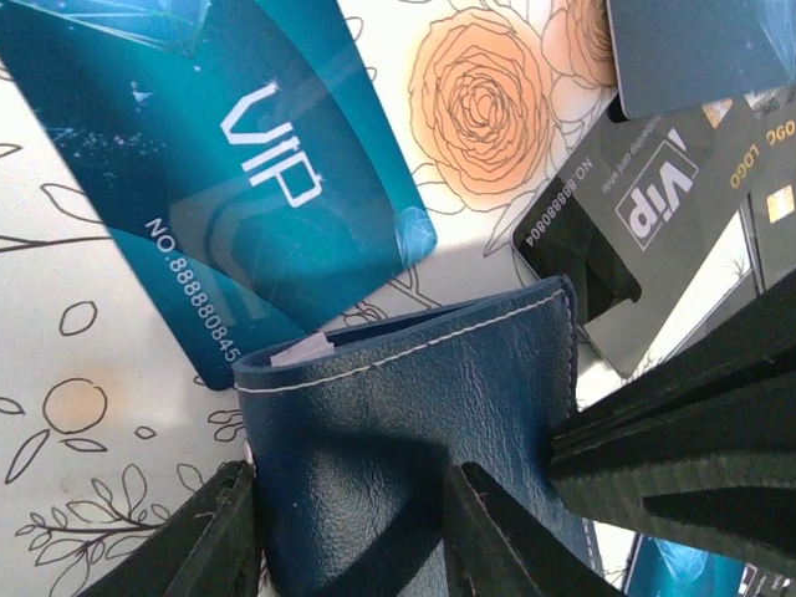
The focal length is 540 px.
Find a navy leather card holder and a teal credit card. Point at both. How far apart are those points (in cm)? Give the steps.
Navy leather card holder: pixel (442, 386), depth ~ 9.3 cm
Teal credit card: pixel (204, 100), depth ~ 8.7 cm
Offset across the image ~ 6.2 cm
Depth offset = 9.3 - 8.7 = 0.6 cm
Straight-line distance = sqrt(offset across the image**2 + depth offset**2) = sqrt(6.2**2 + 0.6**2) = 6.2 cm
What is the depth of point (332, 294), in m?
0.101
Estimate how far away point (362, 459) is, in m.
0.087
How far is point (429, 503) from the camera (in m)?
0.094
